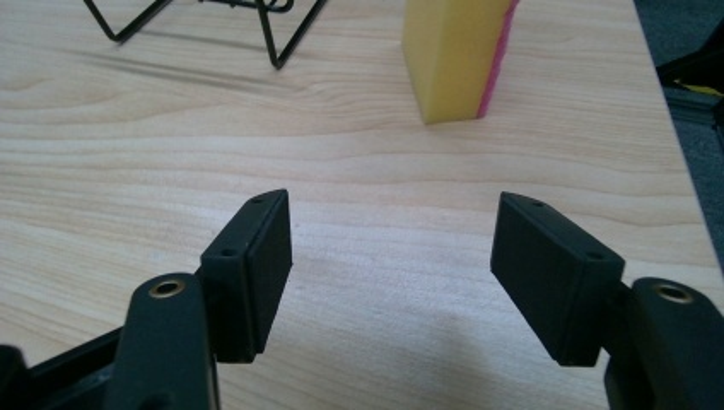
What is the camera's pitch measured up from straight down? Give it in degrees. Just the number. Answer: 34
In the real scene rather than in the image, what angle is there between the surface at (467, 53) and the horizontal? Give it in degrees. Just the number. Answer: 88
